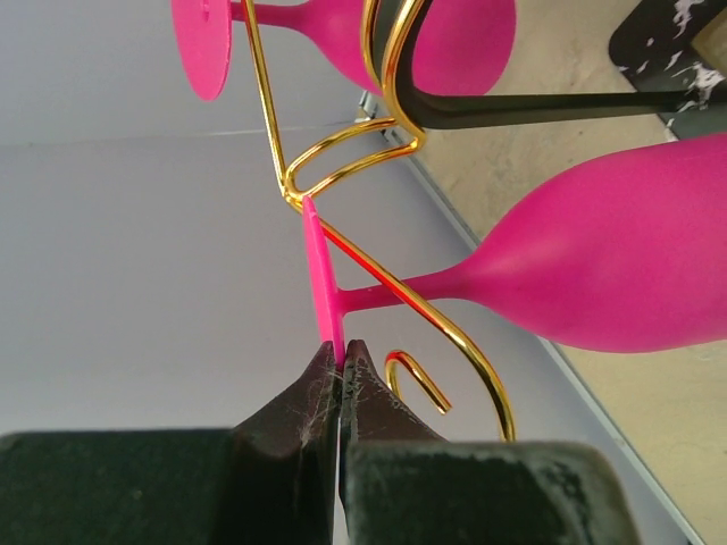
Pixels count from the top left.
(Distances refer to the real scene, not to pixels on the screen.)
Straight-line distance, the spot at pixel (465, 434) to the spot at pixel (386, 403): 14.4in.
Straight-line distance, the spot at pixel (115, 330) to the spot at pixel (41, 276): 3.3in.
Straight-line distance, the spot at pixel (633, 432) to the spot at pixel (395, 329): 9.4in.
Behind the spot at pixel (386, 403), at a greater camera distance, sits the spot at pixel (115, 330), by 11.3in.
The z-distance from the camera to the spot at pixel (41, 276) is 15.1in.
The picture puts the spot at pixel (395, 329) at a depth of 18.3in.
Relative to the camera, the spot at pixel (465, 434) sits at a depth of 16.6in.
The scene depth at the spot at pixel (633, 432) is 15.7in.
